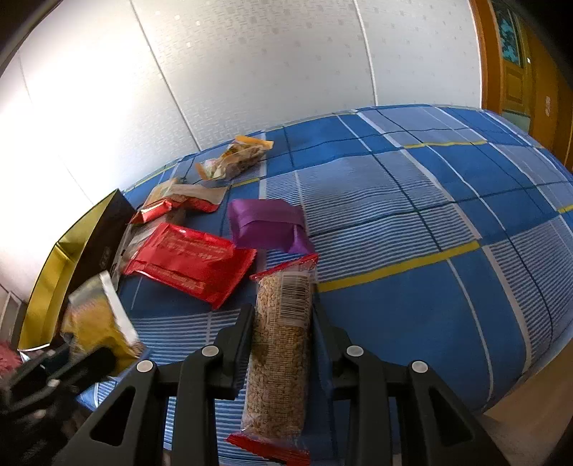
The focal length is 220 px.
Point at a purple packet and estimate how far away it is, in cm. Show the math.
Pixel: (265, 226)
Opposite edges: (229, 226), (305, 227)
Span in the image = √((305 − 229)² + (227 − 226)²) = 76 px
Actual span ≈ 5.5 cm
Depth = focal length × actual span ÷ span in the image = 220 × 5.5 ÷ 76 = 15.9 cm
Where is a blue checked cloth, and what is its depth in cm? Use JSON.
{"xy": [430, 215], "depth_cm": 14.9}
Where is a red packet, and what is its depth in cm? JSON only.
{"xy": [190, 262], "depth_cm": 15.8}
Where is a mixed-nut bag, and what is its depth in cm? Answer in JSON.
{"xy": [236, 158], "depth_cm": 26.3}
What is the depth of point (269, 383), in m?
0.086
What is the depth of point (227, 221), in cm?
21.4
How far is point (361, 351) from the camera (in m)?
0.074
